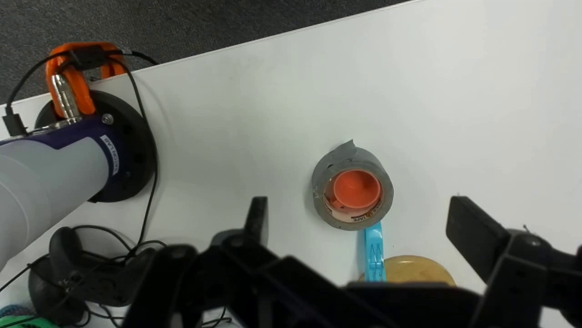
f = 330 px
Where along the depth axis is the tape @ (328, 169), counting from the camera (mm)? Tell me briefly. 417 mm, roughly.
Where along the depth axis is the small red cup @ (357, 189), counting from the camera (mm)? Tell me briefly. 450 mm, roughly.
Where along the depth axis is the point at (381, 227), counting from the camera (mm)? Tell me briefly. 466 mm, roughly.
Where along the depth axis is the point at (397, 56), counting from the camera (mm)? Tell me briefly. 412 mm, roughly.
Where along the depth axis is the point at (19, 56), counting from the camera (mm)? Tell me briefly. 1251 mm, roughly.
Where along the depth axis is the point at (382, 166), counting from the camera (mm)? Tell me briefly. 422 mm, roughly.
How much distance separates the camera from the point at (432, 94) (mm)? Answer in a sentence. It's roughly 427 mm from the lens.
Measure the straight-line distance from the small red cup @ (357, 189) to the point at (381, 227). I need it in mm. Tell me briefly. Roughly 68 mm.
